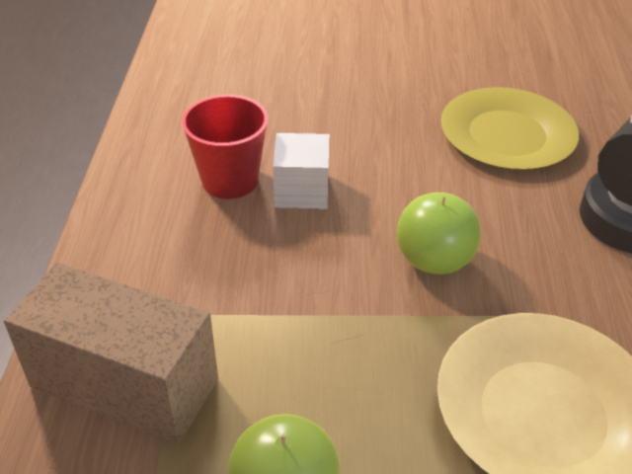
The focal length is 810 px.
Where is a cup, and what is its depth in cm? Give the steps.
Position in the image: (226, 160)
Endpoints: (217, 96), (249, 193)
Size in the image = √((249 - 217)² + (193 - 96)²) = 102 px
True size ≈ 10.9 cm
Distance = focal length · true size / size in the image = 810 · 10.9 / 102 = 86.6 cm
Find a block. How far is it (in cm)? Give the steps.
Position in the image: (301, 171)
Endpoints: (301, 133), (301, 207)
Size in the image = 207 - 133 = 74 px
True size ≈ 7.9 cm
Distance = focal length · true size / size in the image = 810 · 7.9 / 74 = 86.5 cm
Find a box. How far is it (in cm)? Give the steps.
Position in the image: (116, 351)
Endpoints: (14, 309), (214, 386)
Size in the image = √((214 - 14)² + (386 - 309)²) = 214 px
True size ≈ 17.5 cm
Distance = focal length · true size / size in the image = 810 · 17.5 / 214 = 66.2 cm
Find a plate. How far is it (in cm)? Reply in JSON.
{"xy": [539, 397], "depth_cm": 68.8}
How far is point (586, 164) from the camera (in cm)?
92.4
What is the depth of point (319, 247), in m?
0.82
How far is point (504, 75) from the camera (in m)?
1.06
